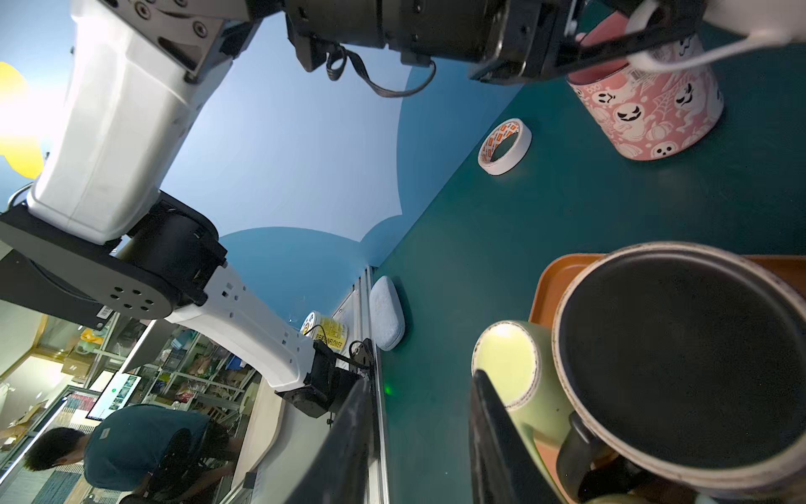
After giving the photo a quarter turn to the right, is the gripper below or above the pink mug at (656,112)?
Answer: Above.
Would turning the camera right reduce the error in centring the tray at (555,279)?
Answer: Yes.
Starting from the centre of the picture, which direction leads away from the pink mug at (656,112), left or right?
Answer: Left.
